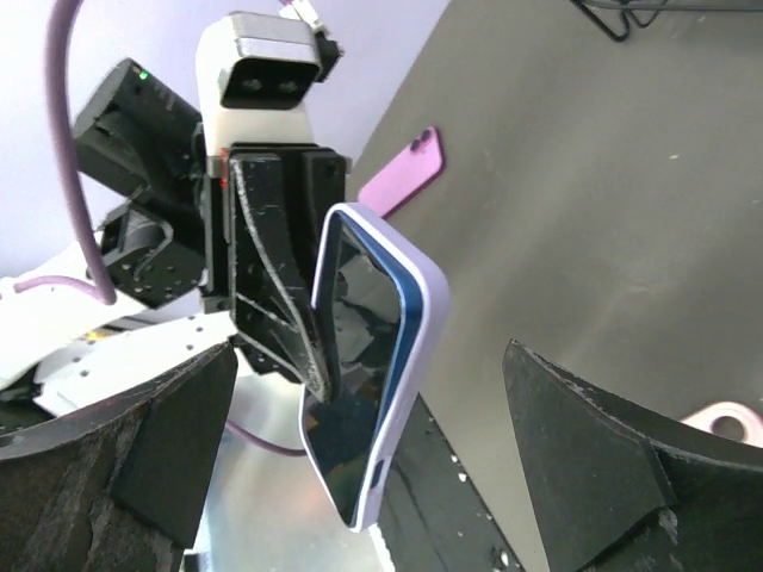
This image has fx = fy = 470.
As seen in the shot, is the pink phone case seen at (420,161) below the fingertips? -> No.
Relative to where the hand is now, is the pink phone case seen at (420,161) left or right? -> right
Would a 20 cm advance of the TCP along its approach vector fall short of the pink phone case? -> Yes.
